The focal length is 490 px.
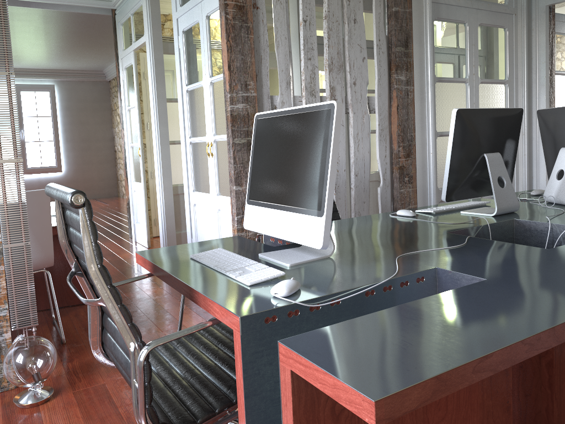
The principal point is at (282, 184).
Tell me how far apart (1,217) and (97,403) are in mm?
948

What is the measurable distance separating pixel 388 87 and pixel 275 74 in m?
5.04

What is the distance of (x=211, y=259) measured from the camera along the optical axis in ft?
5.18

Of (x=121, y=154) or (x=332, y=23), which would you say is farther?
(x=121, y=154)

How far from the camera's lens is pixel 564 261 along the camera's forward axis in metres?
1.38

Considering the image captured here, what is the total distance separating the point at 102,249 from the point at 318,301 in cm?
491

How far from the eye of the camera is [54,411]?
2119 millimetres

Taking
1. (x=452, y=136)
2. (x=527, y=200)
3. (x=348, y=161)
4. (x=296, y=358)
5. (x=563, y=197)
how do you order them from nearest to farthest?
(x=296, y=358), (x=452, y=136), (x=563, y=197), (x=527, y=200), (x=348, y=161)

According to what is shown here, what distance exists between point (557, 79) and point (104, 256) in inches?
190

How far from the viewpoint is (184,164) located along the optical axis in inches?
166

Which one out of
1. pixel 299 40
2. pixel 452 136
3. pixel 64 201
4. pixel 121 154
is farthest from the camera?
pixel 121 154

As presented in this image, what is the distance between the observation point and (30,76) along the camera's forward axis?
10801mm

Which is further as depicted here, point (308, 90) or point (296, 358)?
point (308, 90)

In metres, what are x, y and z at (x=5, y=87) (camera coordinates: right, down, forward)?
(-1.28, -0.45, 2.26)

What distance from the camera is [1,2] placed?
2218mm

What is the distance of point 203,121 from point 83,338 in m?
1.78

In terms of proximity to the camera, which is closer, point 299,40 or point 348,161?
point 299,40

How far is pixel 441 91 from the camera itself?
373 centimetres

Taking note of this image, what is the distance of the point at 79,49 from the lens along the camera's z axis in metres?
9.03

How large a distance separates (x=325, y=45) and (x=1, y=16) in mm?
1808

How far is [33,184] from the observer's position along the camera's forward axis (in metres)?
11.0

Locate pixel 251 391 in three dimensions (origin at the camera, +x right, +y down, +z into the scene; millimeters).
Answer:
(-68, 461, 1093)

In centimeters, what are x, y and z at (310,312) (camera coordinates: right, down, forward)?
(7, 30, 117)
